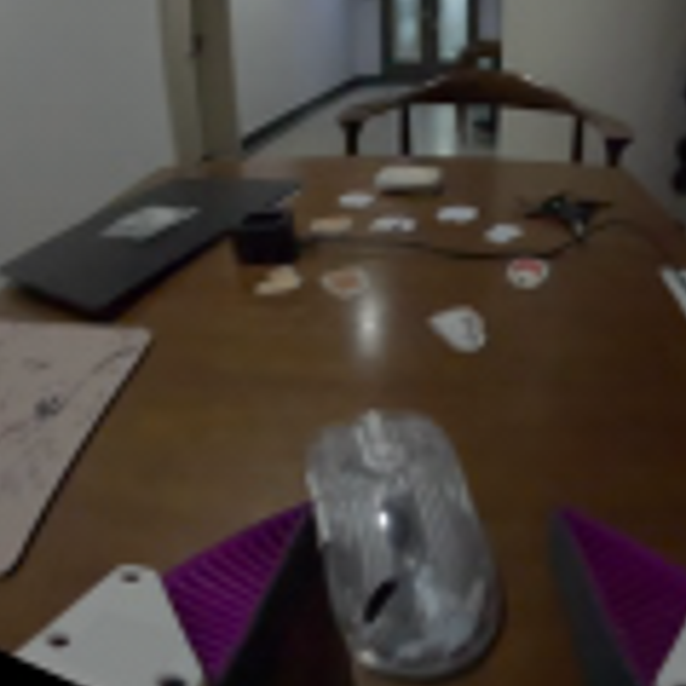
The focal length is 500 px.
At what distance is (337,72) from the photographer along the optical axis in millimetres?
5625

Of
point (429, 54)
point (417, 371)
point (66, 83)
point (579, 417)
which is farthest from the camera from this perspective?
point (429, 54)

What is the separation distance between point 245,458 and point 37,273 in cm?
34.3

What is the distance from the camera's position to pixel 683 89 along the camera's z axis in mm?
1085

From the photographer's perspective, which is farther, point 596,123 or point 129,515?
point 596,123

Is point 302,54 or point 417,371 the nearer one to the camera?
point 417,371

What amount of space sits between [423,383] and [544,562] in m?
0.13

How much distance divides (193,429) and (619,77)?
4.868 feet

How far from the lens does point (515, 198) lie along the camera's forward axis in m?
0.52

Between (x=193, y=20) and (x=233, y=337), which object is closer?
(x=233, y=337)

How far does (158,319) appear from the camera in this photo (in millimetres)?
369

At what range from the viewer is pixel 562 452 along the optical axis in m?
0.23

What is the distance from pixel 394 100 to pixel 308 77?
425.7cm

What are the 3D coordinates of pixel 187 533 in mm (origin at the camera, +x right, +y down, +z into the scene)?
(-74, 86, 213)

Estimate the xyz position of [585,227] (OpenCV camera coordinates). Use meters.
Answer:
(0.232, -0.113, 0.442)

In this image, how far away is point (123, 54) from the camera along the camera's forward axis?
2130 millimetres

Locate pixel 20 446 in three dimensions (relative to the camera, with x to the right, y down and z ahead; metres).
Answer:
(-0.207, 0.064, 0.262)

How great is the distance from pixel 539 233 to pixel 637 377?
0.702ft

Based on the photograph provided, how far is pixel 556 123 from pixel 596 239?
1292 mm

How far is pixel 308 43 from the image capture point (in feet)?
15.09

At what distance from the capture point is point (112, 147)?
227.5 centimetres

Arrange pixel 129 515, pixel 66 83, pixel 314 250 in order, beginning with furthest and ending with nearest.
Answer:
pixel 66 83 > pixel 314 250 > pixel 129 515

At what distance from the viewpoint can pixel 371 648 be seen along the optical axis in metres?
0.15
